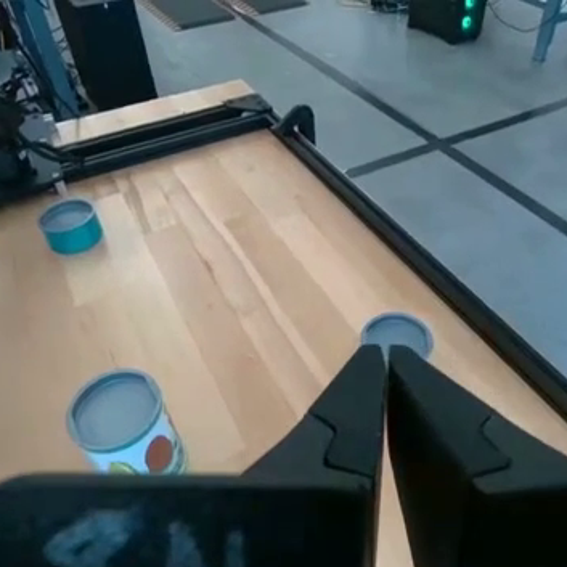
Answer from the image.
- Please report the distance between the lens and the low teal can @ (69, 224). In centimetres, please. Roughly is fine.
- Approx. 61 centimetres.
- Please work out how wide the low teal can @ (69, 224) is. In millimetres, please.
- Approx. 61 millimetres.
